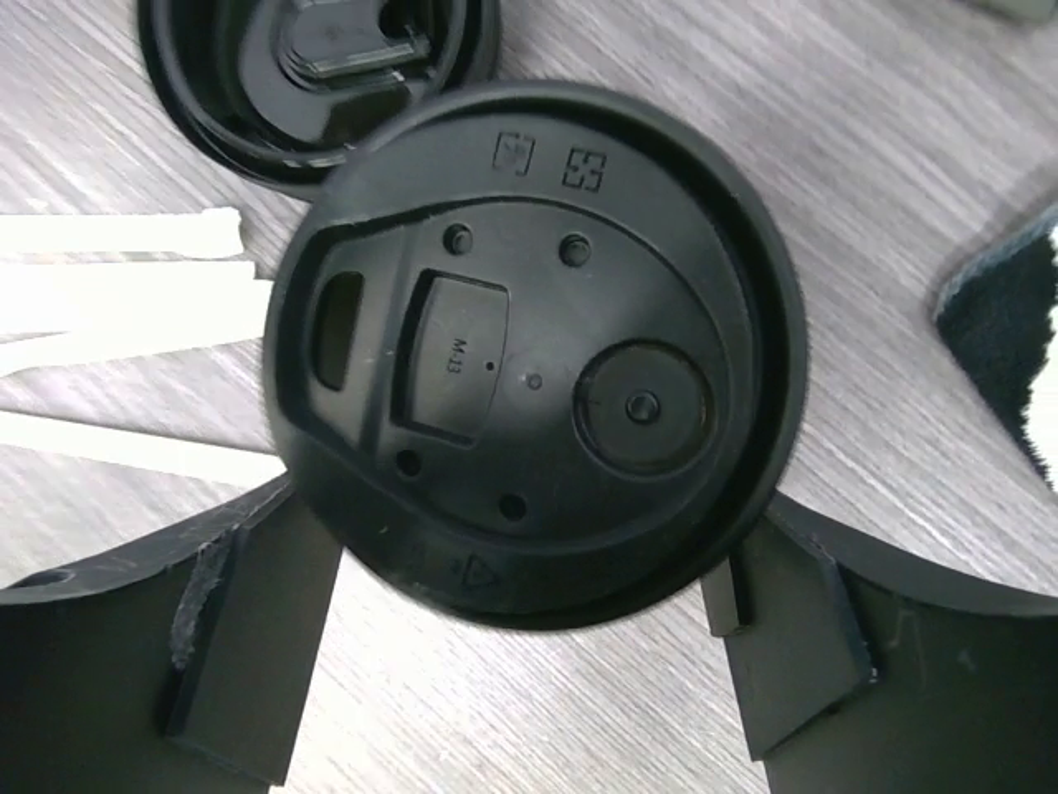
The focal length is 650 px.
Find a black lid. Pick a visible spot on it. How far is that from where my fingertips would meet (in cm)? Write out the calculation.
Where the fingertips would meet: at (519, 474), depth ≈ 14.9 cm
Black lid: at (529, 348), depth ≈ 9.2 cm
Forward = object depth - fingertip depth = 9.2 - 14.9 = -5.7 cm
Right of the fingertips ≈ 0.3 cm
Down from the fingertips ≈ -2.5 cm
Straight-line distance = sqrt(forward^2 + right^2 + down^2) = sqrt((-5.7)^2 + 0.3^2 + (-2.5)^2) = 6.2 cm
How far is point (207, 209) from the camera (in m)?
0.214
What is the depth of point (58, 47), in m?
0.220
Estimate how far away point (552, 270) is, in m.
0.090
